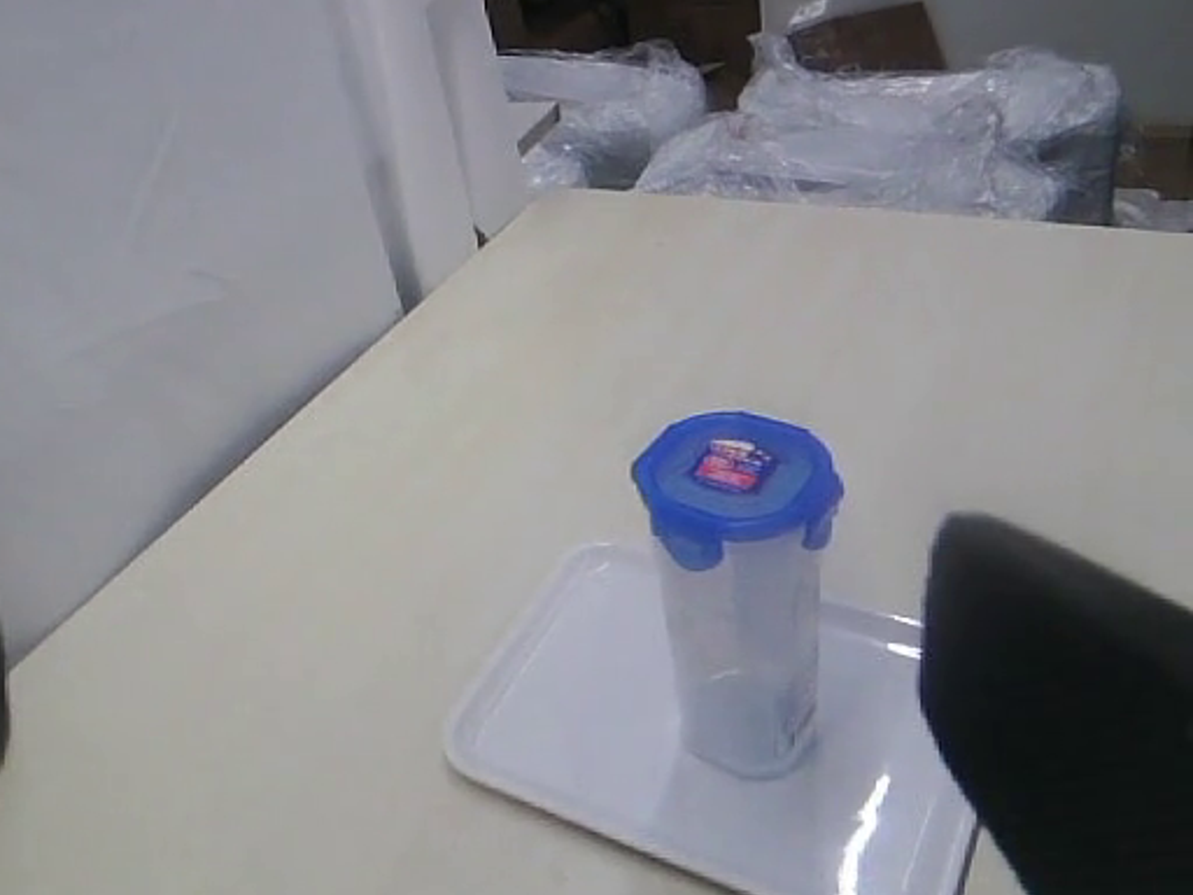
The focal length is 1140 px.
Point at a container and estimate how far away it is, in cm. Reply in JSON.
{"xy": [739, 488], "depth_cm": 51.3}
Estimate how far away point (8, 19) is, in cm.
70.8
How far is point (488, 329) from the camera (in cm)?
104.7
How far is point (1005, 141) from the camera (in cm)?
163.2
